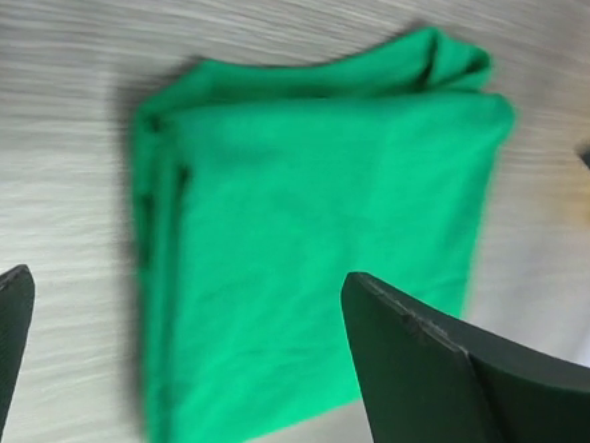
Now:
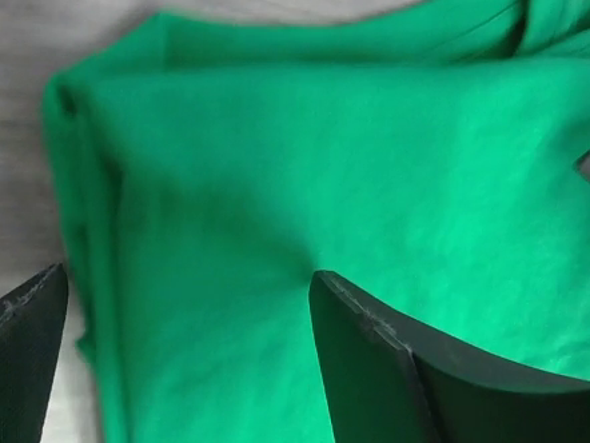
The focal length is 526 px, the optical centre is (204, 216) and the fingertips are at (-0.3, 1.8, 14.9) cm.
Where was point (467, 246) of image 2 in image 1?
[384, 215]
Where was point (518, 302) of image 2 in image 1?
[413, 253]
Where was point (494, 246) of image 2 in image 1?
[400, 216]
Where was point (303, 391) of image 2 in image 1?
[271, 306]
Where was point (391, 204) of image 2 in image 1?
[337, 188]
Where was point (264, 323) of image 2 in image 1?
[254, 261]
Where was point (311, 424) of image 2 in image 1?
[274, 328]
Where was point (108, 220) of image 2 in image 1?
[172, 200]
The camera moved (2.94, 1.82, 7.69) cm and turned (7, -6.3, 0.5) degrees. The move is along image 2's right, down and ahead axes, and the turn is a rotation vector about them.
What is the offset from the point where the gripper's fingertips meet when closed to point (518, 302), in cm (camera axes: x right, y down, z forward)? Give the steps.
In image 1: (413, 253)
Lens distortion: small
Corrected for the turn = (413, 253) rotated by (-7, 6.3, -0.5) degrees = (488, 320)
Disparity in x = 488 - 518 = -30 px
Pixels from centre = 488 - 204 = 284 px
Depth = (focal length * move right - pixels from centre * move ahead) / disparity = (526 * 2.94 - 284 * 7.69) / (-30) = (1546.44 - 2183.96) / (-30) = -637.52 / (-30) = 21.3 cm
Right of the camera ~ 12.9 cm
Down from the camera ~ 3.5 cm
Offset = (right, down, depth) - fingertips = (12.9, 3.5, 21.3) - (-0.3, 1.8, 14.9) = (13.2, 1.7, 6.4) cm
Between the fingers? no
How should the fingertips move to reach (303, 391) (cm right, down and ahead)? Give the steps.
In image 1: (271, 306)
Lens distortion: small
Corrected for the turn = (271, 306) rotated by (-7, 6.3, -0.5) degrees = (335, 376)
Disparity in x = 335 - 303 = 32 px
Pixels from centre = 335 - 204 = 131 px
Depth = (focal length * move right - pixels from centre * move ahead) / disparity = (526 * 2.94 - 131 * 7.69) / 32 = (1546.44 - 1007.39) / 32 = 539.05 / 32 = 16.8 cm
Right of the camera = (x - centre x) * depth / focal length = (303 - 204) * 16.8 / 526 = 3.2 cm
Down from the camera = (y - centre y) * depth / focal length = (391 - 216) * 16.8 / 526 = 5.6 cm
Offset = (right, down, depth) - fingertips = (3.2, 5.6, 16.8) - (-0.3, 1.8, 14.9) = (3.5, 3.8, 1.9) cm
Between the fingers? no
